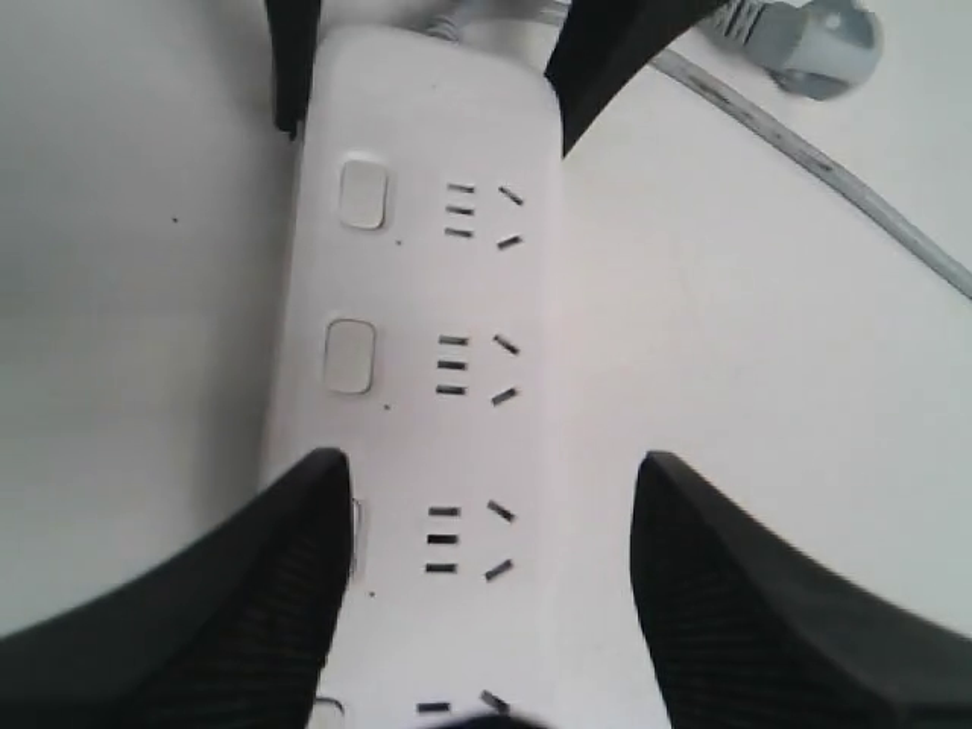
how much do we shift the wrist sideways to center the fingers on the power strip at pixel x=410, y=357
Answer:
From here, 0.019 m left.
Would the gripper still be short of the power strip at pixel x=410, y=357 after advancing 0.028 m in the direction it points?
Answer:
Yes
